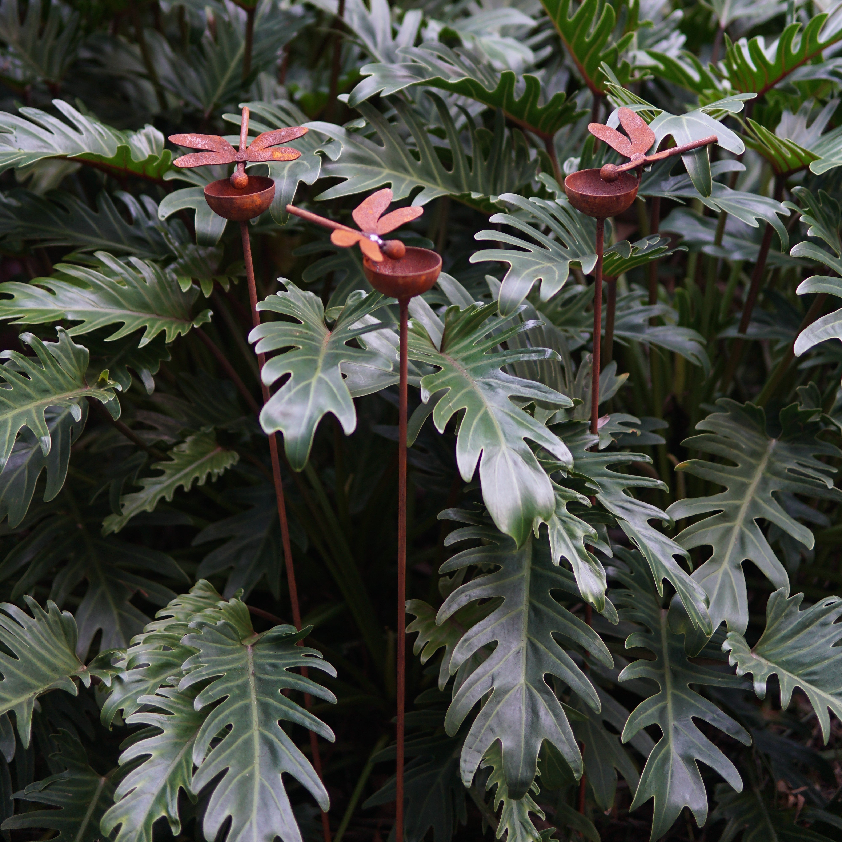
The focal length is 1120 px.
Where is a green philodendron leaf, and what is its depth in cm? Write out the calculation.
Position in the image: (517, 656)
Opposite edges: (507, 537), (525, 792)
Size in pixels = √((525 − 507)² + (792 − 537)²) = 256 px
Real size ≈ 23.6 cm
Depth = focal length × real size ÷ size in pixels = 1120 × 23.6 ÷ 256 = 103.2 cm
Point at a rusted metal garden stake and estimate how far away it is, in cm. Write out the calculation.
Position in the image: (615, 201)
Opposite edges: (592, 431), (630, 110)
Size in pixels = √((630 − 592)² + (431 − 110)²) = 323 px
Real size ≈ 28.8 cm
Depth = focal length × real size ÷ size in pixels = 1120 × 28.8 ÷ 323 = 99.9 cm
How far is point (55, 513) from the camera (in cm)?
134.4
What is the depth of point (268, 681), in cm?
104.3
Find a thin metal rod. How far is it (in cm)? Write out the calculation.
Position in the image: (597, 332)
Opposite edges: (594, 434), (600, 219)
Size in pixels = √((600 − 594)² + (434 − 219)²) = 215 px
Real size ≈ 21.1 cm
Depth = focal length × real size ÷ size in pixels = 1120 × 21.1 ÷ 215 = 109.9 cm
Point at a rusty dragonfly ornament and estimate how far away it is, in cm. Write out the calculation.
Position in the image: (369, 227)
Opposite edges: (286, 208), (416, 218)
Size in pixels = √((416 − 286)² + (218 − 208)²) = 130 px
Real size ≈ 10.7 cm
Depth = focal length × real size ÷ size in pixels = 1120 × 10.7 ÷ 130 = 92.2 cm
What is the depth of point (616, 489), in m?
1.11
